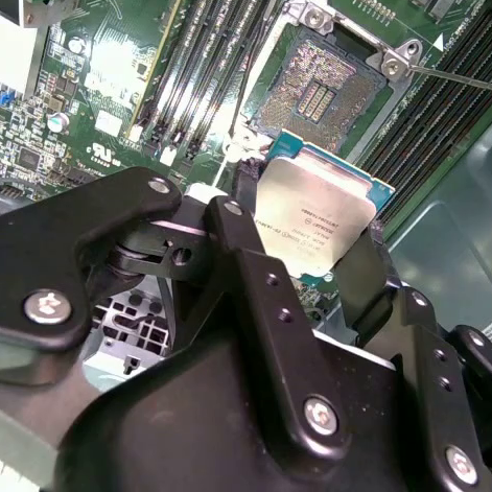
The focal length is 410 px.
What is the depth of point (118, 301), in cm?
31.6
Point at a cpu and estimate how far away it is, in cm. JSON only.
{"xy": [317, 211], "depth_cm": 14.5}
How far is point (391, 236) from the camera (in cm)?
27.2
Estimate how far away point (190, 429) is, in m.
0.058
